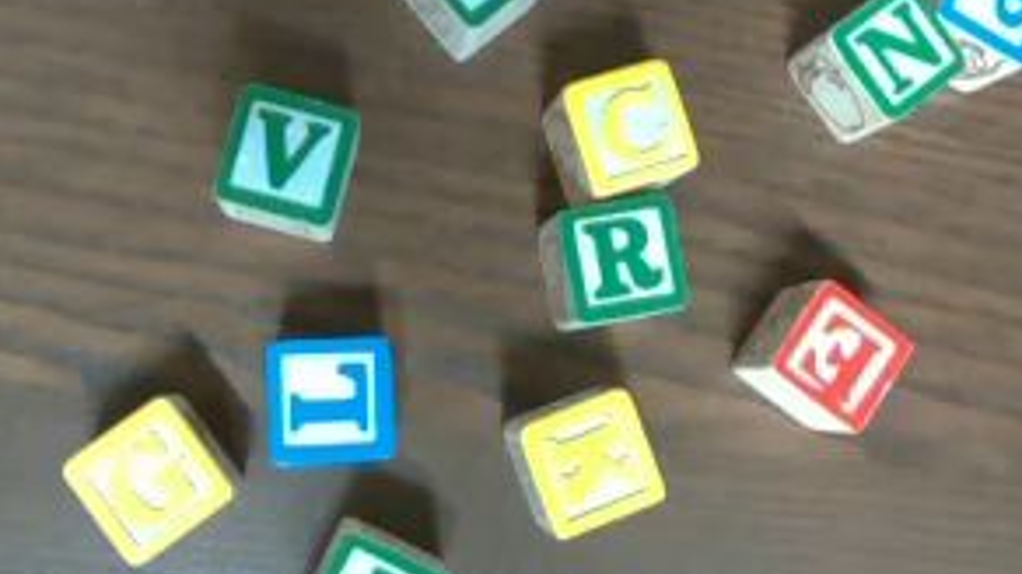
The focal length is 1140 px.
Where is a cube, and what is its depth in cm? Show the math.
Pixel: (148, 474)
Opposite edges: (94, 521), (207, 438)
Span in the image = √((207 - 94)² + (521 - 438)²) = 140 px
Real span ≈ 3.3 cm
Depth = focal length · real span / span in the image = 1140 · 3.3 / 140 = 26.9 cm
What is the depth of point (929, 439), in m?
0.329
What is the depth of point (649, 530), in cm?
31.6
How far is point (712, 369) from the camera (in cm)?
32.2
